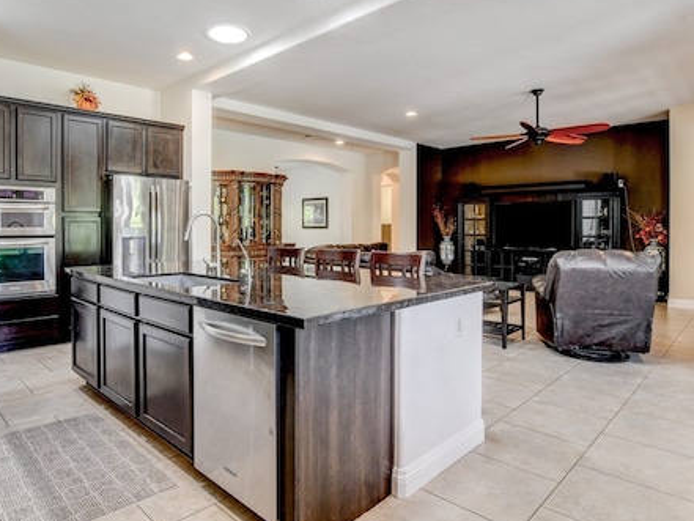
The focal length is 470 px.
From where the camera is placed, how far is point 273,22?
3.64 m

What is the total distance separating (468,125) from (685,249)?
3.47m

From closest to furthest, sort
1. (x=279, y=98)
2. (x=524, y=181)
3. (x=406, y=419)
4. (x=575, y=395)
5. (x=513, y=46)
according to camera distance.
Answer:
(x=406, y=419)
(x=575, y=395)
(x=513, y=46)
(x=279, y=98)
(x=524, y=181)

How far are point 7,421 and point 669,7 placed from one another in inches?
209

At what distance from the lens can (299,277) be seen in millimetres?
2798

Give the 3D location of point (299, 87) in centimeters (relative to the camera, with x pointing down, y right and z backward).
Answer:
(-201, -56, -530)

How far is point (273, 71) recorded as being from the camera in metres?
4.52

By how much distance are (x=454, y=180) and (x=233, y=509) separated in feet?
28.5

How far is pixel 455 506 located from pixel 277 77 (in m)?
4.23

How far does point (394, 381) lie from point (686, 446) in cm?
179

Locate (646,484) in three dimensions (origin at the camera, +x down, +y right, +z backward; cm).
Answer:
(102, 135, -234)

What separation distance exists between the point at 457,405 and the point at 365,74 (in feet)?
12.3

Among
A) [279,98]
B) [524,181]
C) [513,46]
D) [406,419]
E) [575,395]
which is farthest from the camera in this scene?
[524,181]

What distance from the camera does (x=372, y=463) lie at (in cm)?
202

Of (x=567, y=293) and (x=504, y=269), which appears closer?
(x=567, y=293)

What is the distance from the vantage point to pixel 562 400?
3.38 metres

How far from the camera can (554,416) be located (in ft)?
10.2

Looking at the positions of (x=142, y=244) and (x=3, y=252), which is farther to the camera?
(x=142, y=244)

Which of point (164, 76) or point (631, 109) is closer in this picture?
point (164, 76)

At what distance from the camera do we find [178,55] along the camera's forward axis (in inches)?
169

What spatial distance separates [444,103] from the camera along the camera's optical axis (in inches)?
245

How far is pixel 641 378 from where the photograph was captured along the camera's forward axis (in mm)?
3913

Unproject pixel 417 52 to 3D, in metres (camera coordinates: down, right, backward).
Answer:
(-1.95, 0.65, -4.38)
